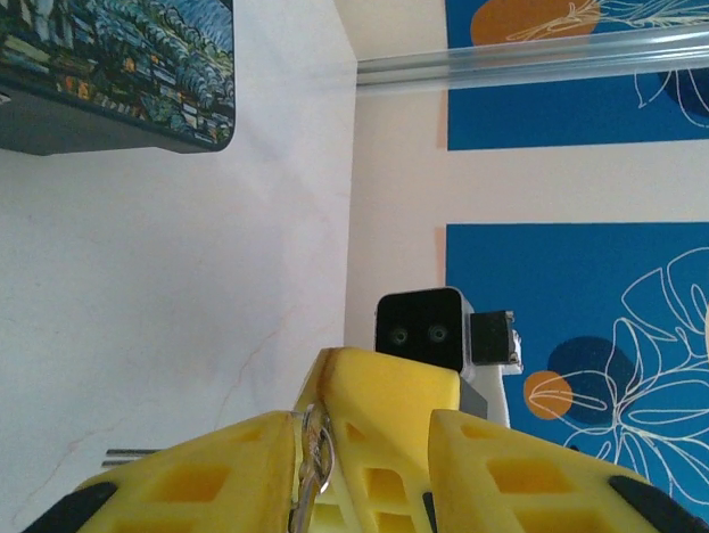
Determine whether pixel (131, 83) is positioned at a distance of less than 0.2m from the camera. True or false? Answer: true
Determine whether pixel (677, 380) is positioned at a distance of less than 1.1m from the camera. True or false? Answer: true
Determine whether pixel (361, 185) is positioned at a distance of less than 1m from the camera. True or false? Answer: true
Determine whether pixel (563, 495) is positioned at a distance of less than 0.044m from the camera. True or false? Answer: false
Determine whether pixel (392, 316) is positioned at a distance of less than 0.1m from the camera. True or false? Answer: false
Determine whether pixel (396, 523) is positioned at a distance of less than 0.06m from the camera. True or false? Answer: false
